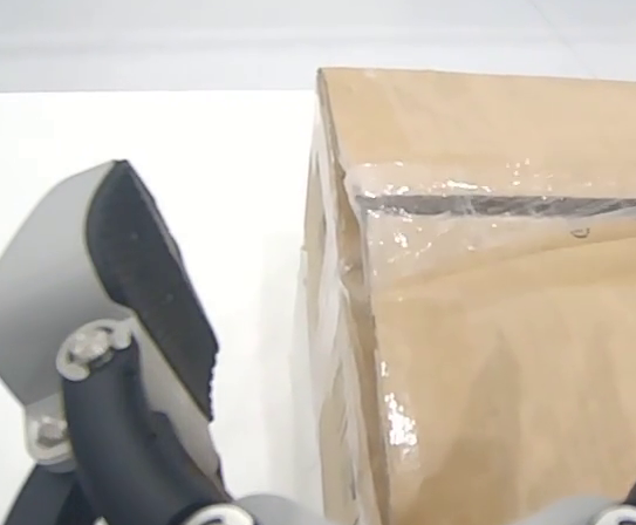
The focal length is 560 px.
The front-to-back separation from the point at <423, 222> back to the point at <518, 11> is 63.4 in.
From the lens, the point at <39, 196> is about 17.2 in away.
Between the point at <433, 94> and the point at <236, 332>, the one closer to the camera is the point at <433, 94>.
Given the point at <358, 143> and the point at <554, 49>, the farther one from the lens is the point at <554, 49>.
The point at <423, 222> lies at a distance from the point at <39, 196> of about 13.0 in.
As the crow flies, the point at <554, 49> to the point at <518, 11> is 9.6 in.
